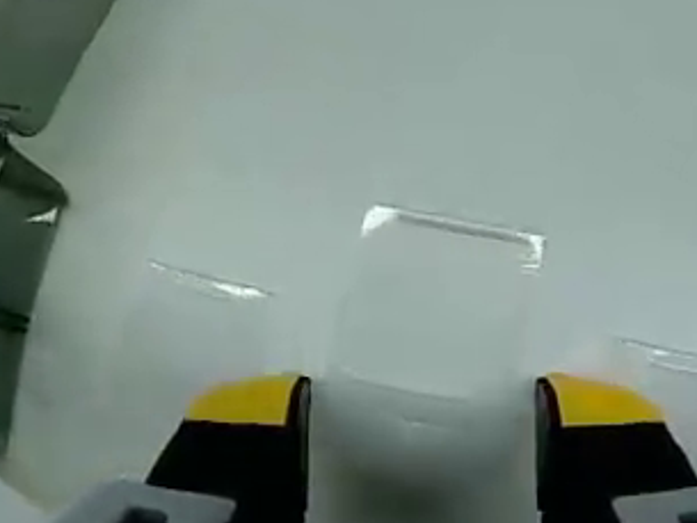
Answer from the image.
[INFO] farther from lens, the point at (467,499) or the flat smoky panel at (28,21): flat smoky panel at (28,21)
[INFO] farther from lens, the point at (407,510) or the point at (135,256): point at (135,256)
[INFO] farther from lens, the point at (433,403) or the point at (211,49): point at (211,49)
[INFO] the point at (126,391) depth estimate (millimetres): 144
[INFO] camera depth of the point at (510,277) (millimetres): 134
